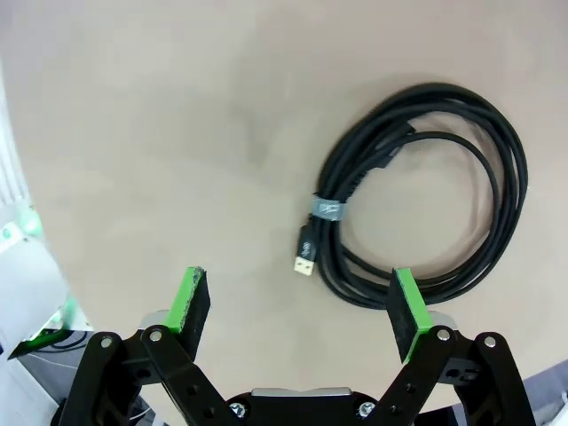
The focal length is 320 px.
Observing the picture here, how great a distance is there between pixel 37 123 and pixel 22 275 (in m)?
0.29

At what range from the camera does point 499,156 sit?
0.570 feet

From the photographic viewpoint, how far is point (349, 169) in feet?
0.57

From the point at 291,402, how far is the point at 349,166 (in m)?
0.13

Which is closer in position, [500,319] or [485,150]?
[485,150]

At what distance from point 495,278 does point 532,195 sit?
0.238 ft

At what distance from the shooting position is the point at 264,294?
0.23 metres

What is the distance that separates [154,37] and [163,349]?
0.17 meters

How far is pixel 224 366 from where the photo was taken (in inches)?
10.59

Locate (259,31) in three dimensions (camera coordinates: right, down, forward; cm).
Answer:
(-1.4, -10.4, 15.4)

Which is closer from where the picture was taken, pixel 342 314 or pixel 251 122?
pixel 251 122

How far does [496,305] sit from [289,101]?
235 millimetres

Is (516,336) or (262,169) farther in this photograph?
(516,336)

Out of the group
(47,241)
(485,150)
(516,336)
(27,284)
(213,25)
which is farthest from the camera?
(27,284)

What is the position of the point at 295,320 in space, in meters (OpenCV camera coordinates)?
(0.007, 0.077, 0.238)

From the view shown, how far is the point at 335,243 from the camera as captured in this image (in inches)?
7.52

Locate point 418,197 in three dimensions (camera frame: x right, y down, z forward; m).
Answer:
(0.084, -0.015, 0.190)

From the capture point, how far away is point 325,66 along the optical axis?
161 millimetres

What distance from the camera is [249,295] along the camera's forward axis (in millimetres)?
229

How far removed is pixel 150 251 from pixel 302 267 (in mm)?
109

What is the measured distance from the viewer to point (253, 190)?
194 millimetres

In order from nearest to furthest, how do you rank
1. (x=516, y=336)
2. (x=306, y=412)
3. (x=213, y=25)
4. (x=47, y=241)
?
(x=306, y=412), (x=213, y=25), (x=47, y=241), (x=516, y=336)

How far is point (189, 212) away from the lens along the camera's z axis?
0.663 feet
